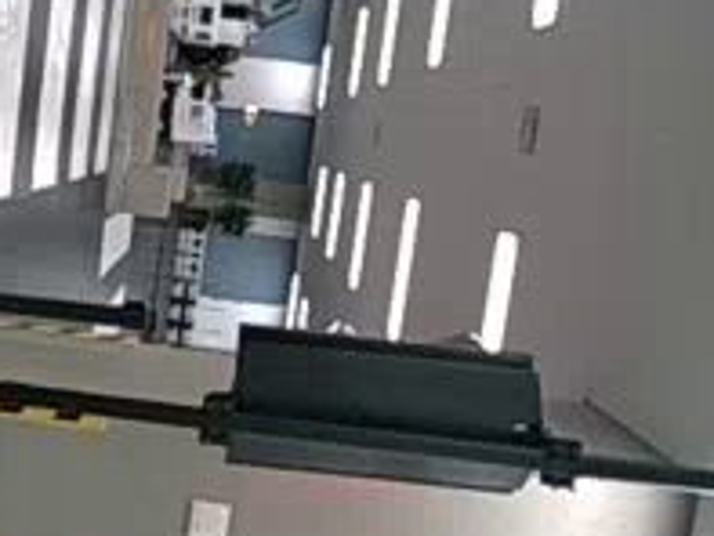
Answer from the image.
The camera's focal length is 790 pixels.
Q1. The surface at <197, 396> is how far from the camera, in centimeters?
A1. Close to 271.0 cm.

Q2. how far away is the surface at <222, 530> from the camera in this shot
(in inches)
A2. That's 102.0 in.

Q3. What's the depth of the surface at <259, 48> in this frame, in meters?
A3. Its depth is about 11.690 m.

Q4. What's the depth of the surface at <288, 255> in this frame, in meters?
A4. Around 12.015 m.

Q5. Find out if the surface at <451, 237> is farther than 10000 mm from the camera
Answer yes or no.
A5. no

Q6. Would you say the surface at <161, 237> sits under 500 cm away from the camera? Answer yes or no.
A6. no

